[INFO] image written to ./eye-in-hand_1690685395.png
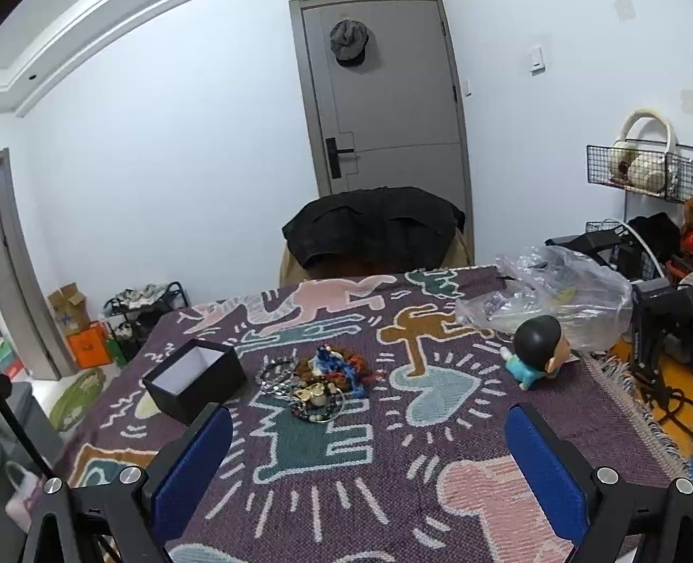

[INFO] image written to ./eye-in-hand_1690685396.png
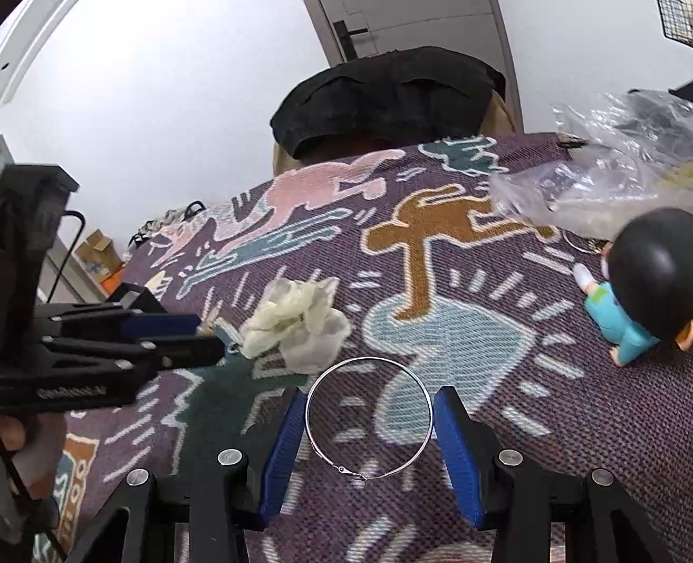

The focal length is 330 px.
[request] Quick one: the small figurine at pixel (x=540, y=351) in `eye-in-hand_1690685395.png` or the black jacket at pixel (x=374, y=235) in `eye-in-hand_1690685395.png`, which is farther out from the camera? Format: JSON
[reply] {"value": "black jacket"}
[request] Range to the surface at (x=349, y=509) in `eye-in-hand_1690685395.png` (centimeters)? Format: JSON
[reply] {"value_cm": 23.4}
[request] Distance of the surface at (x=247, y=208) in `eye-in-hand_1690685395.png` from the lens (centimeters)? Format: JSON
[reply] {"value_cm": 182.6}
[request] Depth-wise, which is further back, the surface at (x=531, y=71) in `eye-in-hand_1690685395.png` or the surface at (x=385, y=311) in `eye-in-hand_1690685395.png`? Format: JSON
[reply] {"value": "surface at (x=531, y=71) in `eye-in-hand_1690685395.png`"}
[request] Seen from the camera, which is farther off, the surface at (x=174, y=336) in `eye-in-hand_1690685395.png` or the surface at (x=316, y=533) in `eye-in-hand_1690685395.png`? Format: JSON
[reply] {"value": "surface at (x=174, y=336) in `eye-in-hand_1690685395.png`"}
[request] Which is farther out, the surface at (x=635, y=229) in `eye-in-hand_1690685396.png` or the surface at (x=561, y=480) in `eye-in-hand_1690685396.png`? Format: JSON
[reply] {"value": "surface at (x=635, y=229) in `eye-in-hand_1690685396.png`"}
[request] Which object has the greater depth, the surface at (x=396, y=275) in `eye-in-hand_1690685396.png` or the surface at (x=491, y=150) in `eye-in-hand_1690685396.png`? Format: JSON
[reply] {"value": "surface at (x=491, y=150) in `eye-in-hand_1690685396.png`"}
